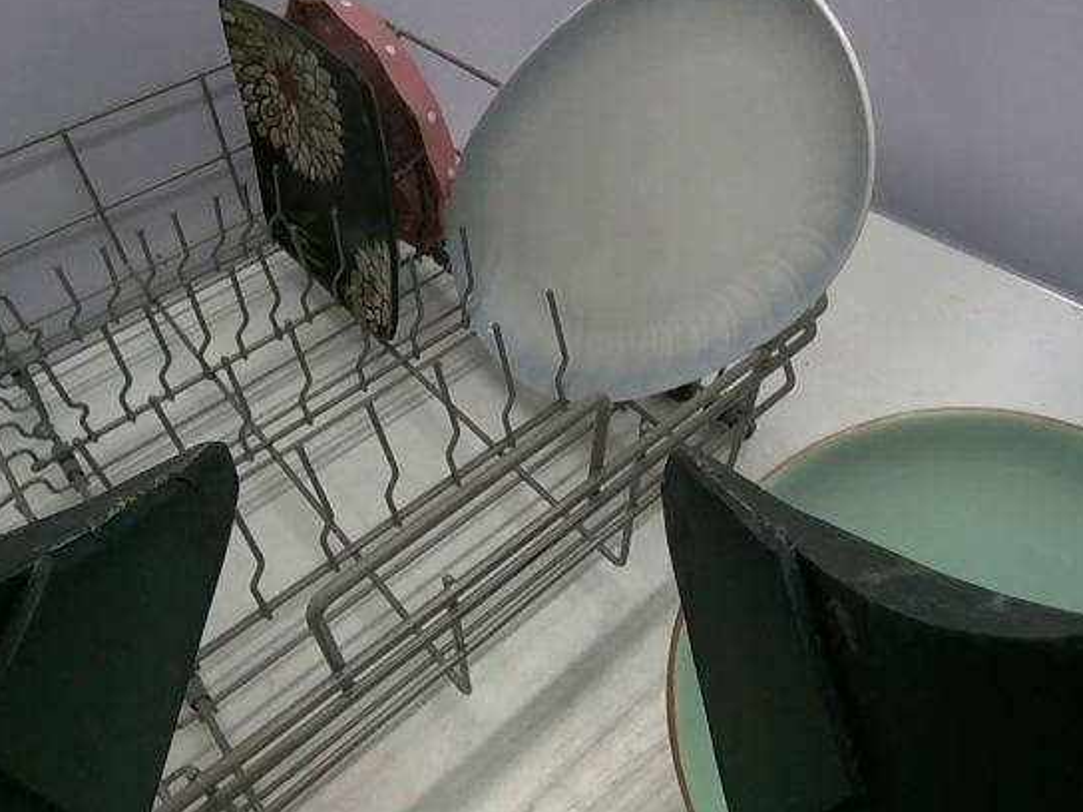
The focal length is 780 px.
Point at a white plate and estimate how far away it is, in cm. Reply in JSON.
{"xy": [667, 170], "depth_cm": 40.1}
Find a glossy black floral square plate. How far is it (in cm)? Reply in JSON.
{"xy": [313, 120], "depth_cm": 51.2}
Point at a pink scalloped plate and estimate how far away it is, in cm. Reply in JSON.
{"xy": [349, 28], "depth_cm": 48.1}
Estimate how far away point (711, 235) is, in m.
0.39
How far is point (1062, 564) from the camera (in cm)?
25.9
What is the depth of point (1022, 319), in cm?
57.6
